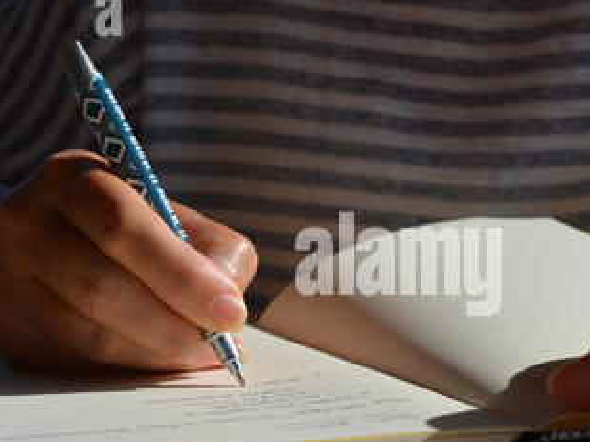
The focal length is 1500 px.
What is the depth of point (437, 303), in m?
0.529
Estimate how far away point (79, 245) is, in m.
0.502
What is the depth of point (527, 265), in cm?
56.5
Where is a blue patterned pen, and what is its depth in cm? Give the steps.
Position in the image: (131, 167)
Endpoints: (73, 44), (242, 385)
Apparent size = √((242 - 73)² + (385 - 44)²) = 381 px
True size ≈ 13.0 cm
Depth = focal length · true size / apparent size = 1500 · 13.0 / 381 = 51.2 cm
